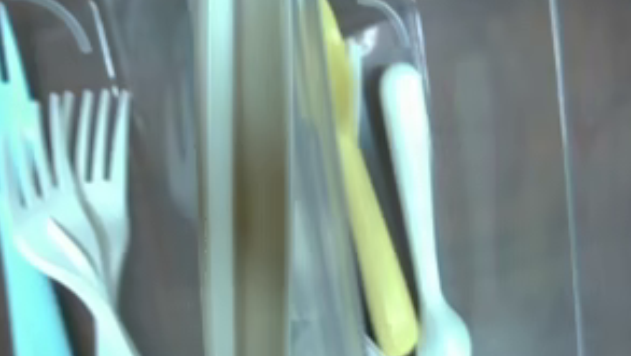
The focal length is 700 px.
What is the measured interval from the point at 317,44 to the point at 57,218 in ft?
0.368

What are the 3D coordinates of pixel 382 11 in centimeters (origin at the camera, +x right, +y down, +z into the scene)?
(2.6, -6.7, 30.1)

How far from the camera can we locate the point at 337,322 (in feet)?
0.912

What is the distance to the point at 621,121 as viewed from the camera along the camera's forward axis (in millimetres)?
390

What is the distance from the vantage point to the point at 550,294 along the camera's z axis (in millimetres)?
367

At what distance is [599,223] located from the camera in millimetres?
386

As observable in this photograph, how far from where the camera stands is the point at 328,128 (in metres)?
0.269

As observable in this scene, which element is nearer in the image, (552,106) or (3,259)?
(3,259)

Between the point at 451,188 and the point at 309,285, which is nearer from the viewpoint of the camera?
the point at 309,285

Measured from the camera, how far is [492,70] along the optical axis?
337mm

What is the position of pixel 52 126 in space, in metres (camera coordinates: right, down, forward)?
(-0.085, -0.017, 0.224)

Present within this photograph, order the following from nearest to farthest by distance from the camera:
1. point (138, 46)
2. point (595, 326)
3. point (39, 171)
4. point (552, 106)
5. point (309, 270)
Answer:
1. point (39, 171)
2. point (138, 46)
3. point (309, 270)
4. point (552, 106)
5. point (595, 326)

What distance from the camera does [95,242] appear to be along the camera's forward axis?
0.226m

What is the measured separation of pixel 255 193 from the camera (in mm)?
82

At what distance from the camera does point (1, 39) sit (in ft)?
0.712

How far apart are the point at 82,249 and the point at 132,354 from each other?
0.138 ft

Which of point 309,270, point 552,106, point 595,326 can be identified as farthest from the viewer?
point 595,326

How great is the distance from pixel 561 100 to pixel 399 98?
109mm

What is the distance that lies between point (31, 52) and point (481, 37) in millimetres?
199

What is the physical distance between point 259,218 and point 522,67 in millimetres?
290

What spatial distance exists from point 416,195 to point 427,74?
0.053 meters

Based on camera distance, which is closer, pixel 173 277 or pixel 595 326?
pixel 173 277

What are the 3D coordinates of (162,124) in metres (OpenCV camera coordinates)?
(-0.054, -0.018, 0.244)
